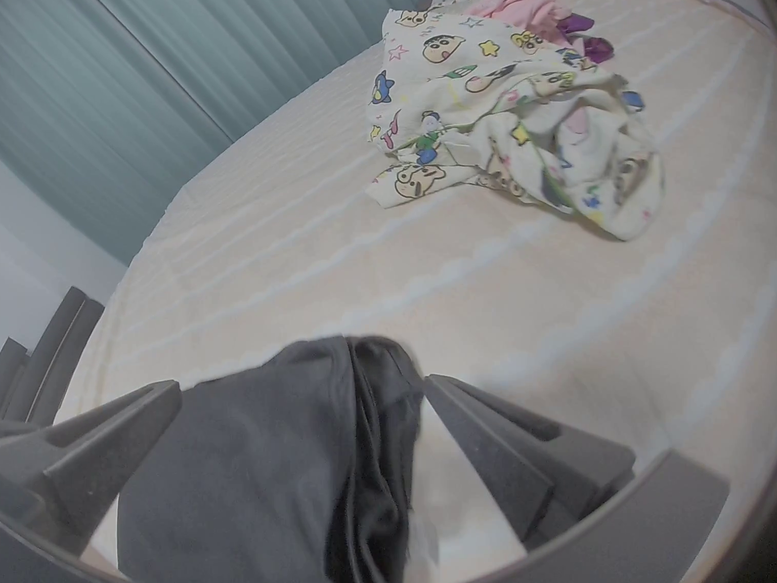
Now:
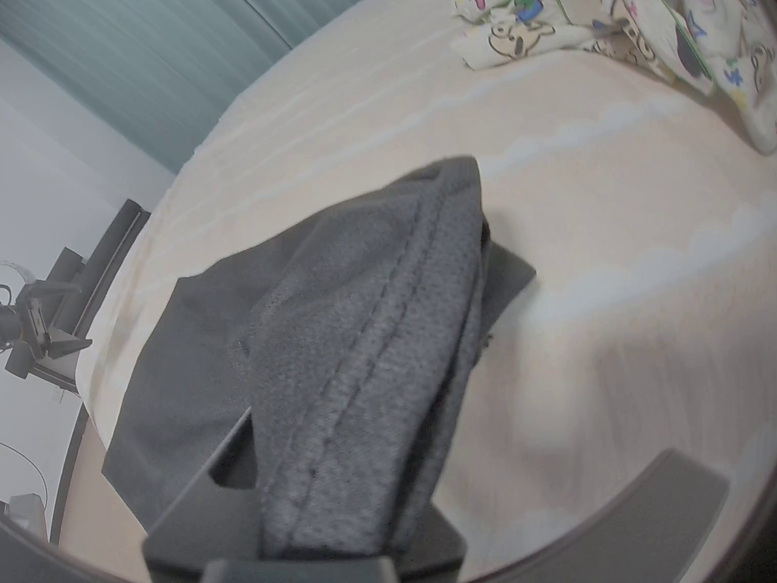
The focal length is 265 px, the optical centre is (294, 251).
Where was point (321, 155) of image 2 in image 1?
[270, 281]
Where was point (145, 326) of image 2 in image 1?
hidden
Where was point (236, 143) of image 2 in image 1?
[188, 247]
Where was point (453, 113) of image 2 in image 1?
[368, 252]
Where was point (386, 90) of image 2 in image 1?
[318, 220]
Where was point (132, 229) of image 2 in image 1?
[78, 318]
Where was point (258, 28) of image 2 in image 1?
[199, 120]
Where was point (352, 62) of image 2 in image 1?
[288, 178]
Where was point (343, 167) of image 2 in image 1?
[289, 296]
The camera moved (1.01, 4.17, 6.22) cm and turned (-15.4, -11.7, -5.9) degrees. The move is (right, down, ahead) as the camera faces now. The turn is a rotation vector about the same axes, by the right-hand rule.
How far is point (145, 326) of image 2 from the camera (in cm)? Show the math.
Match in image 1: hidden, so can't triangulate
Depth ≈ 32.8 cm
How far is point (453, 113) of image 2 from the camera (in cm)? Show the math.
Match in image 1: (368, 252)
Lens distortion: too large to triangulate
Depth ≈ 15.0 cm
